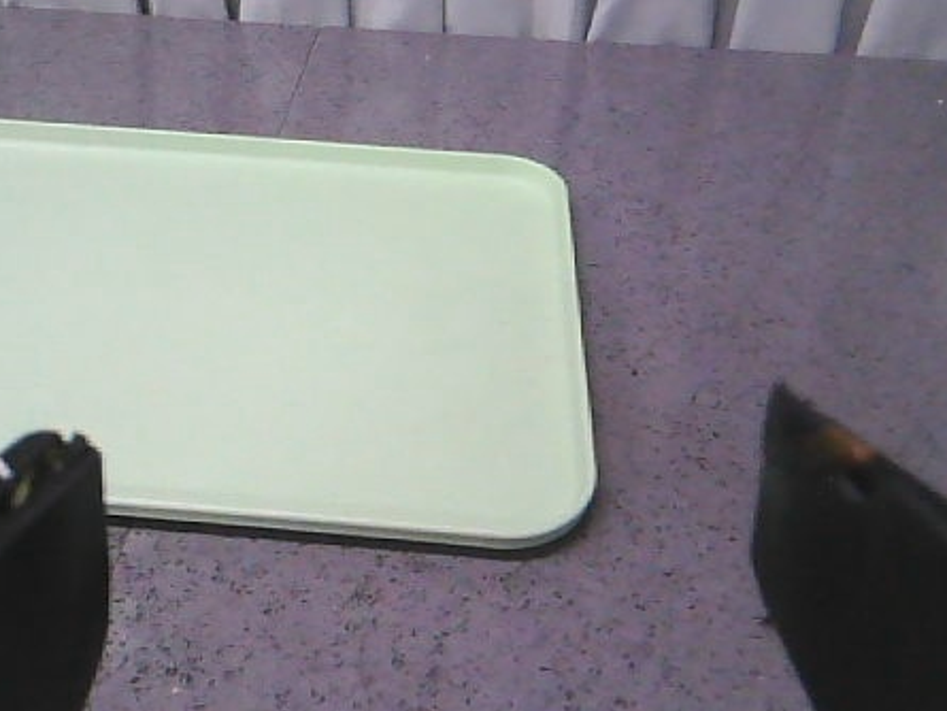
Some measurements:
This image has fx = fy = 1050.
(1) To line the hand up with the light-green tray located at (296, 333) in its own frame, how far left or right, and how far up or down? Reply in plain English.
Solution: Move the gripper 5.1 cm to the left and 13.8 cm down.
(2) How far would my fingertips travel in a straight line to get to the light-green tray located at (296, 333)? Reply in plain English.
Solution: Approximately 34.2 cm.
